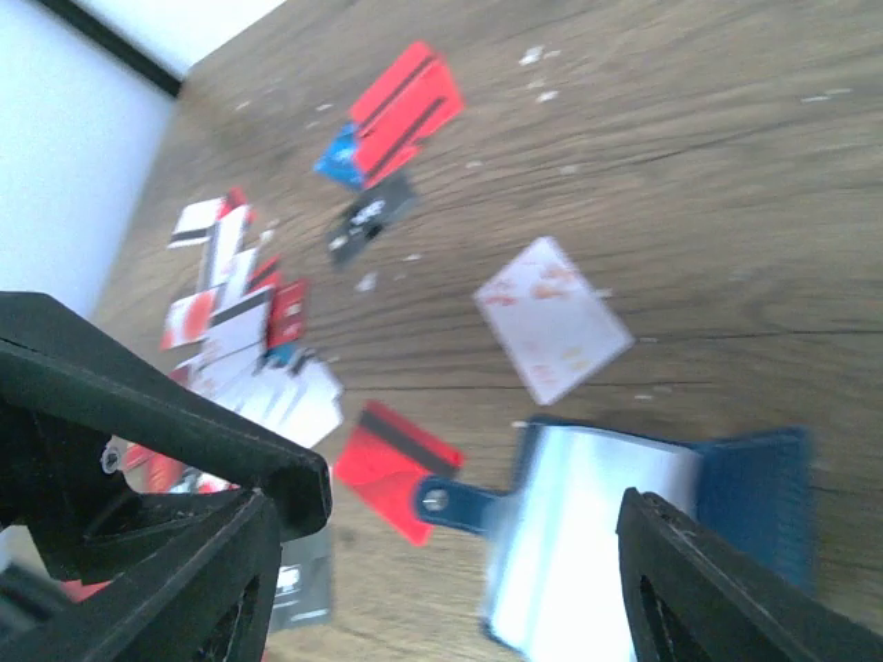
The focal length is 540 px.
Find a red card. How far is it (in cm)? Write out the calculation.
Location: (393, 462)
Endpoints: (373, 510), (423, 429)
Apparent size = sqrt((423 - 373)^2 + (510 - 429)^2) = 95 px
Real size: about 5.5 cm
Depth = focal length * real size / apparent size = 540 * 5.5 / 95 = 31.3 cm
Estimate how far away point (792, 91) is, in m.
0.252
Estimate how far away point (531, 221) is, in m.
0.317
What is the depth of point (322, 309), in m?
0.407
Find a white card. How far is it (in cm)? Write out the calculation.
Location: (552, 317)
Endpoints: (506, 353), (591, 287)
Apparent size = sqrt((591 - 506)^2 + (353 - 287)^2) = 108 px
Real size: about 5.7 cm
Depth = focal length * real size / apparent size = 540 * 5.7 / 108 = 28.5 cm
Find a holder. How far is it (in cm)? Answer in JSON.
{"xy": [593, 538], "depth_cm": 21.3}
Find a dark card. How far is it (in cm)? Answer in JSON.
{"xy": [370, 221], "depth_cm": 41.0}
